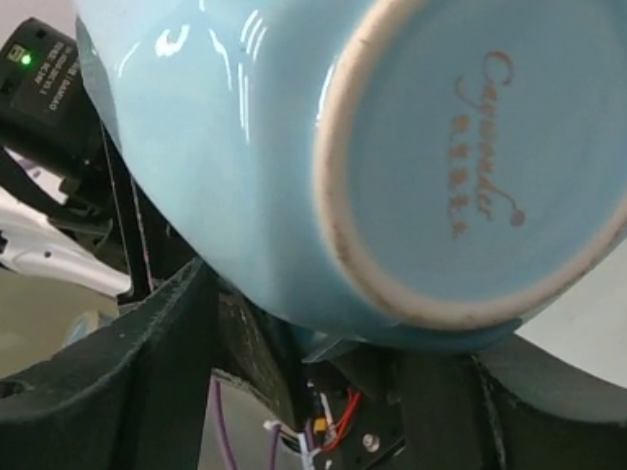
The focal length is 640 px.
Measured from the camera, the spot at pixel <160, 124> is 9.3 cm away.
In camera coordinates, the spot at pixel <405, 121> has a depth of 8.1 cm.
Measured from the camera, the spot at pixel <100, 144> is 26.9 cm away.
The vector from the spot at pixel <500, 299> to the spot at pixel <160, 124> has a length of 5.5 cm.
The depth of the spot at pixel <585, 144> is 8.6 cm.
